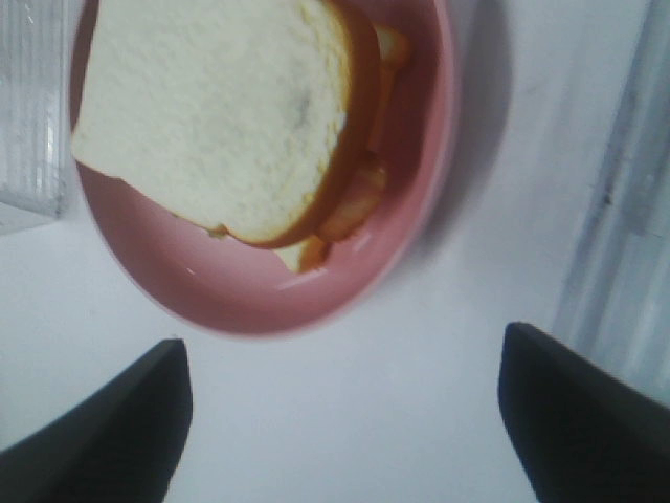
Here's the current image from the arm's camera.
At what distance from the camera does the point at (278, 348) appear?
26.5 cm
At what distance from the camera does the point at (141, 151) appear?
21.4 cm
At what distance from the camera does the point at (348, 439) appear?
25.3 cm
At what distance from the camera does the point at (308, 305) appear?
23.1 cm
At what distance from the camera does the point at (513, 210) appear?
20.1 cm
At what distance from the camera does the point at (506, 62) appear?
19.5 cm
